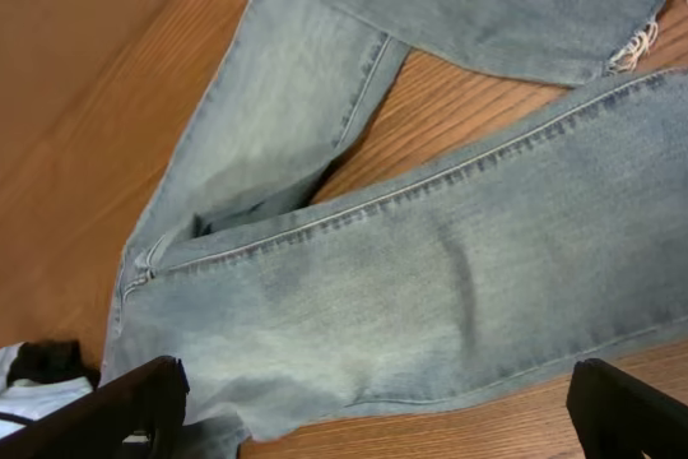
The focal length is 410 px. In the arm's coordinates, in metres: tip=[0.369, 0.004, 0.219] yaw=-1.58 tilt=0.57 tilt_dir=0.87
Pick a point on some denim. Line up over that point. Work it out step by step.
Denim: at (484, 255)
Spot straight below the gripper: (518, 256)
Offset right in the image: about -0.024 m
Offset up in the image: about -0.001 m
Image right, in the arm's axes = (cos(yaw), sin(yaw)) = (cos(-1.58), sin(-1.58)) = (-0.009, -1.000)
Image up, in the arm's axes = (-sin(yaw), cos(yaw)) = (1.000, -0.009)
Move = offset right * image right + offset up * image up = -0.024 * (-0.009, -1.000) + (-0.001) * (1.000, -0.009) = (-0.001, 0.024) m
Target = tip + move = (0.369, 0.004) + (-0.001, 0.024) = (0.368, 0.028) m
Length of the move = sqrt((-0.001)^2 + 0.024^2) = 0.024 m
Lined up before moving (within 0.02 m)? 0.024 >= 0.02, so no
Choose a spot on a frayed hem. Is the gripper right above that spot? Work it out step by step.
Frayed hem: at (636, 46)
Spot straight below the gripper: (518, 256)
Offset right in the image: about 0.066 m
Offset up in the image: about 0.137 m
Image right, in the arm's axes = (cos(yaw), sin(yaw)) = (cos(-1.58), sin(-1.58)) = (-0.009, -1.000)
Image up, in the arm's axes = (-sin(yaw), cos(yaw)) = (1.000, -0.009)
Move = offset right * image right + offset up * image up = 0.066 * (-0.009, -1.000) + 0.137 * (1.000, -0.009) = (0.136, -0.067) m
Target = tip + move = (0.369, 0.004) + (0.136, -0.067) = (0.505, -0.063) m
Length of the move = sqrt(0.136^2 + (-0.067)^2) = 0.152 m
Lined up (within 0.02 m)? 0.152 >= 0.02, so no
